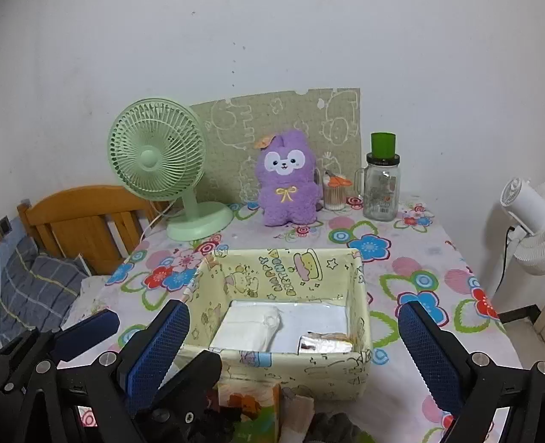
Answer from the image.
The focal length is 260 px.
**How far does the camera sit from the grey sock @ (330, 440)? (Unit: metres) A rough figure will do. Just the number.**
0.17

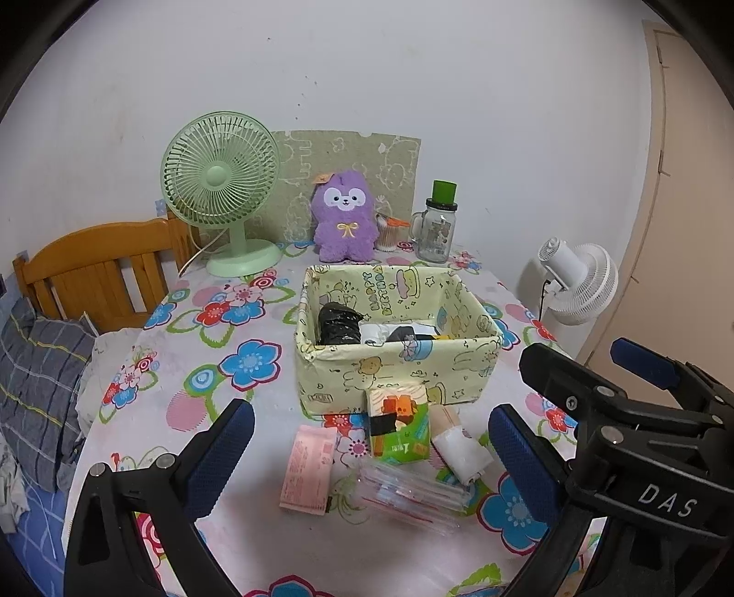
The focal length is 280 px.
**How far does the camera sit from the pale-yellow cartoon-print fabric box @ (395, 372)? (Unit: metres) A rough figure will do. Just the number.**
0.25

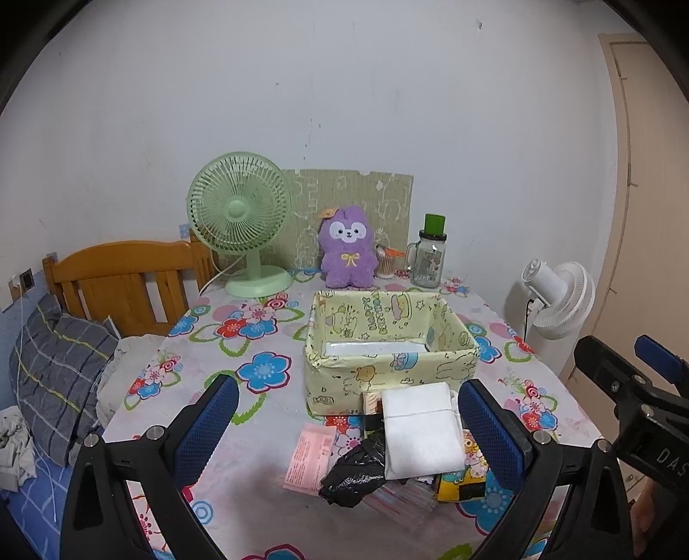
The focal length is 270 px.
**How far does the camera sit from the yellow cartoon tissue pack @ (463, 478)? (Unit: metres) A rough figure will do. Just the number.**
0.19

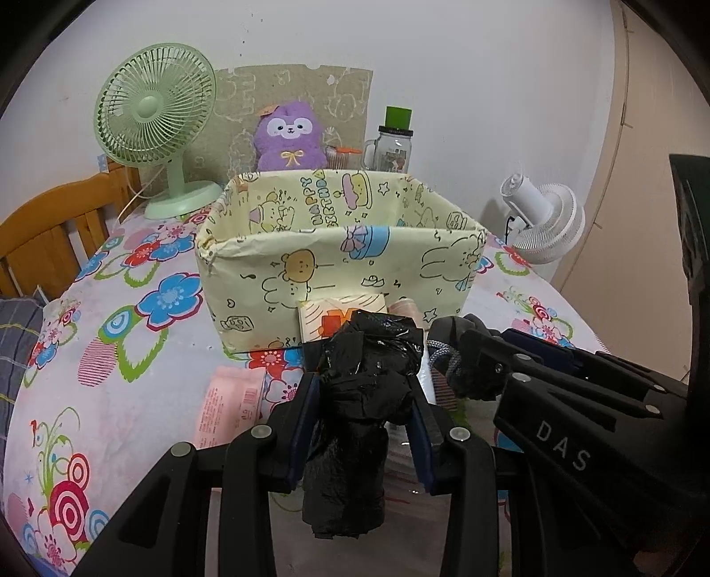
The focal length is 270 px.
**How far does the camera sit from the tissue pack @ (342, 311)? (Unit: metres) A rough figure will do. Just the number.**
0.16

